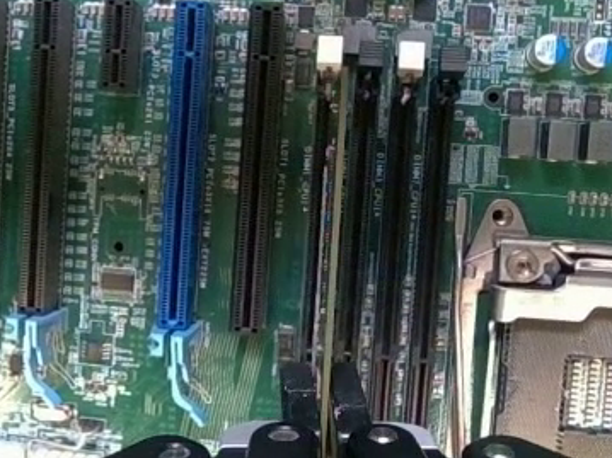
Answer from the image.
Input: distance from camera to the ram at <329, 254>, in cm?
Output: Roughly 18.6 centimeters from the viewpoint.
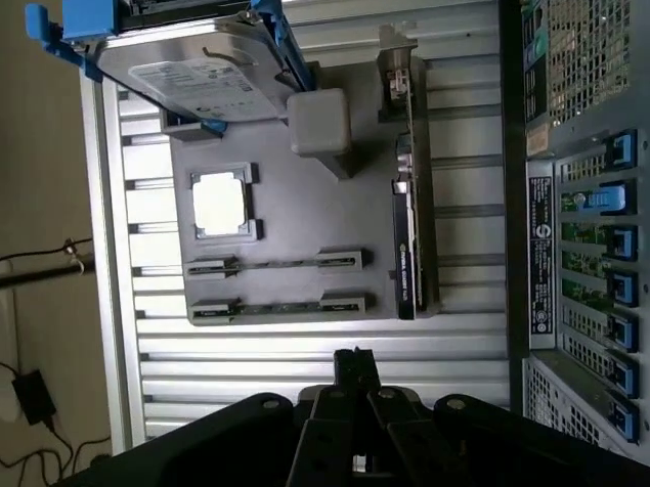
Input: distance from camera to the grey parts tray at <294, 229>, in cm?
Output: Roughly 33.4 centimeters from the viewpoint.
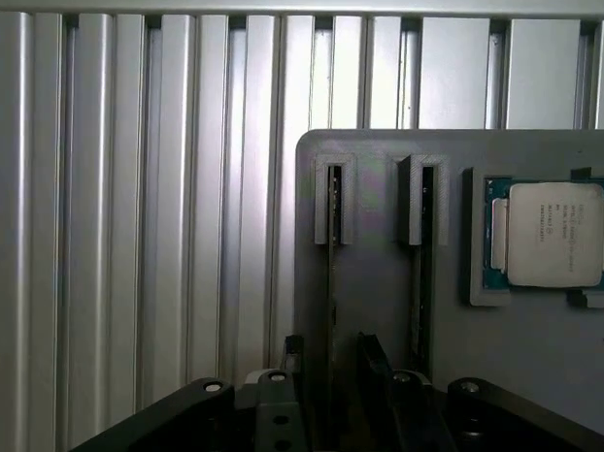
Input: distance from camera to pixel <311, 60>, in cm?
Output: Roughly 17.8 centimeters from the viewpoint.
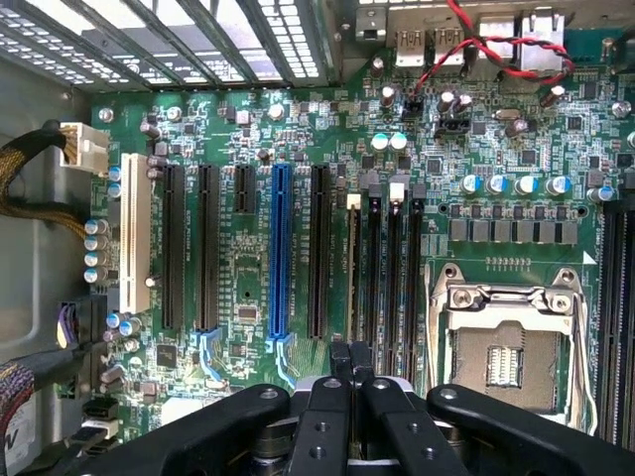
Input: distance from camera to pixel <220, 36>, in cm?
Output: Roughly 15.6 centimeters from the viewpoint.
